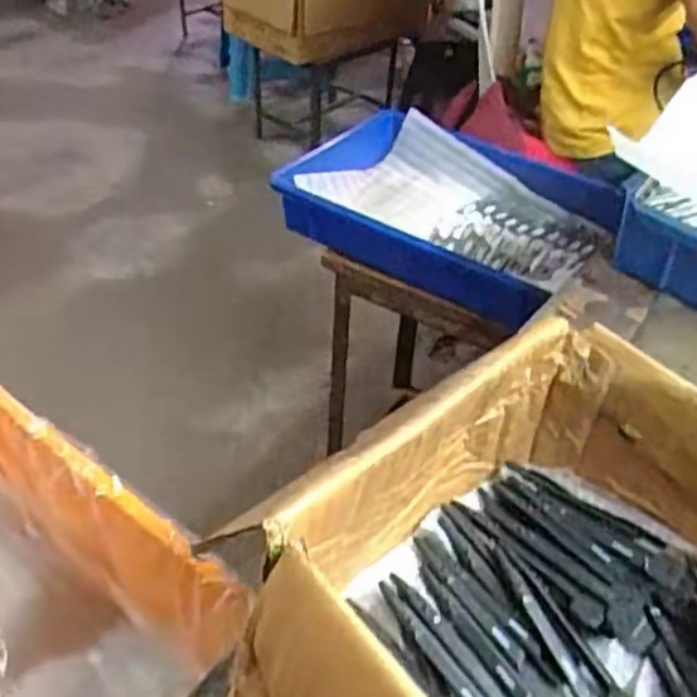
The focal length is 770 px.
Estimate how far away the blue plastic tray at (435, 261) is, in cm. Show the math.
Endpoints: (273, 190), (547, 293)
Physical size ≈ 39.2 cm
Size in pixels = √((547 − 273)² + (293 − 190)²) = 293 px
Distance from the camera = focal length × physical size / size in pixels = 770 × 39.2 / 293 = 103.0 cm
